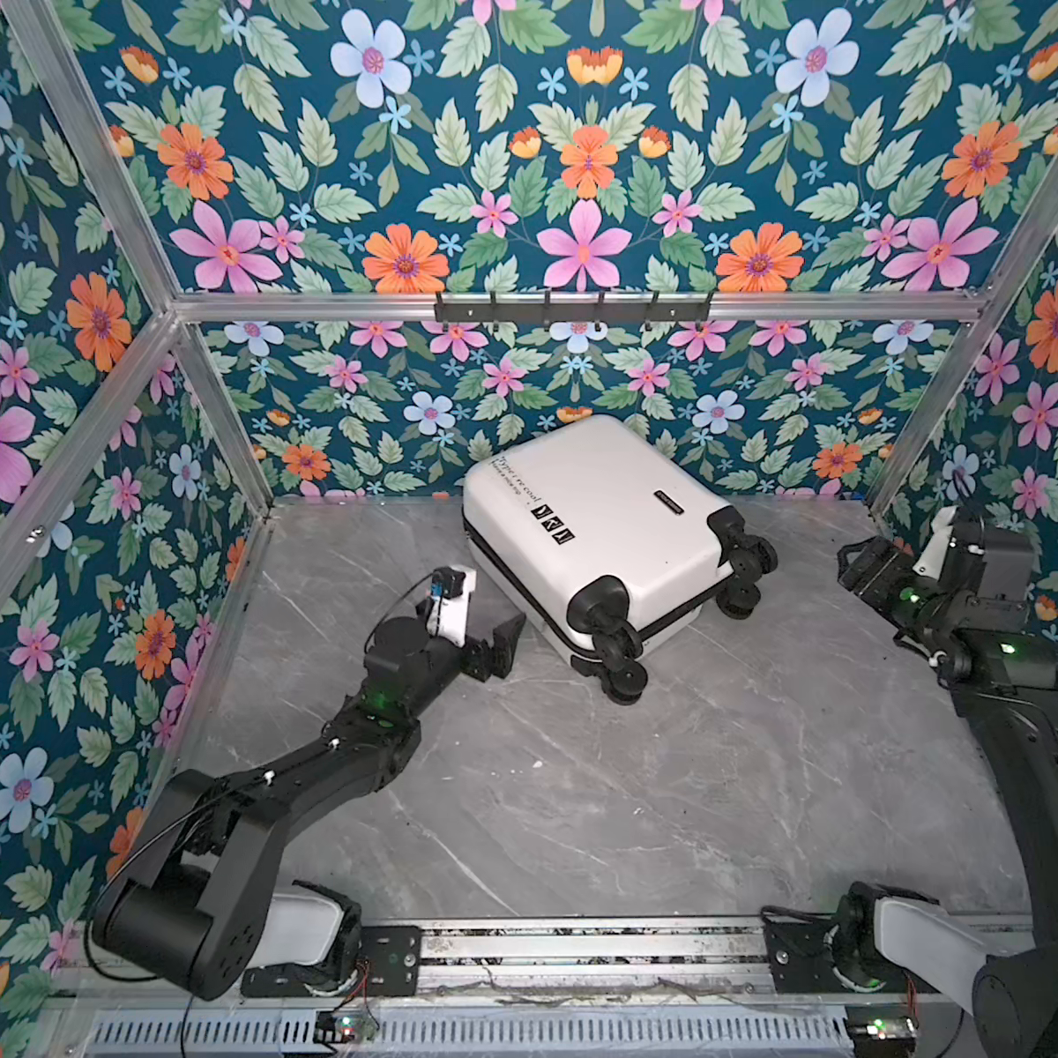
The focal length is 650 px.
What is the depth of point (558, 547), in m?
0.888
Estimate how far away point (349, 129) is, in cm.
76.9
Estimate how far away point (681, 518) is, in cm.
92.3
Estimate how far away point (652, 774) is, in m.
0.897
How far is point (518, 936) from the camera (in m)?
0.782
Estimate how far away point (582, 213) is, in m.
0.857
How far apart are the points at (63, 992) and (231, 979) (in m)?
0.487
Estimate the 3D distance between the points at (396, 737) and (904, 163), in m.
0.924
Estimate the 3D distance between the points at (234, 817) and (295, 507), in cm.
84.4
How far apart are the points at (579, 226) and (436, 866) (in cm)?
86.1
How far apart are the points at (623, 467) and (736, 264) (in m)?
0.325
